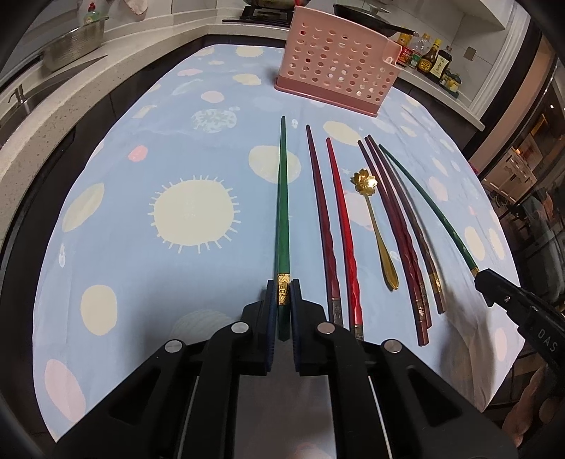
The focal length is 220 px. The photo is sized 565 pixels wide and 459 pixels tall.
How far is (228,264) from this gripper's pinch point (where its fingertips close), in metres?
0.038

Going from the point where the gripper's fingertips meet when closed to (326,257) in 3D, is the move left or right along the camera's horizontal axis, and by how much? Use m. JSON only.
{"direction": "right", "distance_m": 0.032}

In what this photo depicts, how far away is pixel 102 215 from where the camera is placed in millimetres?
128

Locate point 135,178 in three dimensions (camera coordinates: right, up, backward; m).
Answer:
(-0.126, 0.043, -0.151)

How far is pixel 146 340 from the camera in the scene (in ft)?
0.325

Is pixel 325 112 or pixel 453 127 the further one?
pixel 453 127

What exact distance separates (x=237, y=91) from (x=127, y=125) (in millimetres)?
156

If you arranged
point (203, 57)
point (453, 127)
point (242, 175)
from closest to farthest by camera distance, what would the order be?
point (242, 175) → point (203, 57) → point (453, 127)

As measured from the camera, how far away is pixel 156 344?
100 mm

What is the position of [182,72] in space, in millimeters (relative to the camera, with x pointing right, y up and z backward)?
(-178, 277, -280)

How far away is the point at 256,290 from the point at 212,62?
0.440 metres

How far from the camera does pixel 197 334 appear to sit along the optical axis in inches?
4.32

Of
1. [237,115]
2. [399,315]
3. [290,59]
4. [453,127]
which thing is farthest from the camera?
[453,127]

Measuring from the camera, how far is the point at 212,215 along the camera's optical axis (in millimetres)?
153

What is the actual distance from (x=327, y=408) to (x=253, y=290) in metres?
0.093

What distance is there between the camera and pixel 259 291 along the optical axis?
132 millimetres

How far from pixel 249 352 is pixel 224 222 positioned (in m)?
0.103

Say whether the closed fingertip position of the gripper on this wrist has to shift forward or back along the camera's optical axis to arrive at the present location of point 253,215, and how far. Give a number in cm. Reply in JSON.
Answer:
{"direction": "forward", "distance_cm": 3.0}

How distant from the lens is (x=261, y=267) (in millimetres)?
141

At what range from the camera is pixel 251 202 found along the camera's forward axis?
16.6cm

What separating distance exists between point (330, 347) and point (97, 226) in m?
0.176

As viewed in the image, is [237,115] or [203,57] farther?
[203,57]

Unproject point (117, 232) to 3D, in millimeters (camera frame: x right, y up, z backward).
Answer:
(-122, -3, -126)

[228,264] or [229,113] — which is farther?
[229,113]

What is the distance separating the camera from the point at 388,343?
0.063 metres

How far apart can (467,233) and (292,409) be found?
291mm

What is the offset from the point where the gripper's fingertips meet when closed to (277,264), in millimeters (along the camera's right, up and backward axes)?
(-4, 11, -14)
